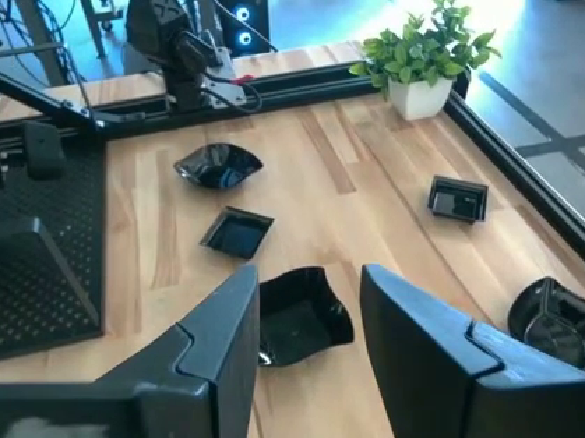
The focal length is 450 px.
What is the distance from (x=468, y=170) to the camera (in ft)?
1.894

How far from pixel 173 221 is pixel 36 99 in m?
0.254

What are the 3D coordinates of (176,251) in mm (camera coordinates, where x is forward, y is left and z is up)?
(497, 128, -36)

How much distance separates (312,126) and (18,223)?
42.6 centimetres

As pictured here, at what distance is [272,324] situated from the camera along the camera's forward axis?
0.427 metres

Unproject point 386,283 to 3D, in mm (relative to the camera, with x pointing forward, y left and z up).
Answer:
(93, -19, -13)

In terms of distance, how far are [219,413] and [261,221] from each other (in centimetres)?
44.4

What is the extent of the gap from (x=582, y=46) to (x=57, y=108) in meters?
2.886

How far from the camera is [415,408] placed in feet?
0.255

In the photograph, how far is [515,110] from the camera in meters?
2.133

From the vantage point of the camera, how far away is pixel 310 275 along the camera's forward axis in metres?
0.428

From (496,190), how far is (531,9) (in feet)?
9.945

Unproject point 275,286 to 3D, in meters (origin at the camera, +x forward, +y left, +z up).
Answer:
(0.426, 0.016, -0.063)

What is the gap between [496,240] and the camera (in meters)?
0.497

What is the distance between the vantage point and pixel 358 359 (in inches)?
15.95

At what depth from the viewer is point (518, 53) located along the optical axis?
2525 mm

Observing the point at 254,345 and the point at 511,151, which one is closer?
the point at 254,345

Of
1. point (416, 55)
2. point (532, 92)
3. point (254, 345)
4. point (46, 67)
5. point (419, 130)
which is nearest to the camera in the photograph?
point (254, 345)

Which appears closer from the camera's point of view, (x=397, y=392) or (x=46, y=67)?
(x=397, y=392)

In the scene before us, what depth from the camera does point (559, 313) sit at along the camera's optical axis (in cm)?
41.0

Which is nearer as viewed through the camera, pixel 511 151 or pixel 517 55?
pixel 511 151

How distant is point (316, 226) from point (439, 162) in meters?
0.195

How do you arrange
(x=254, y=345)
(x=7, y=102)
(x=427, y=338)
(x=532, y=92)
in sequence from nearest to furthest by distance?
(x=427, y=338) → (x=254, y=345) → (x=7, y=102) → (x=532, y=92)
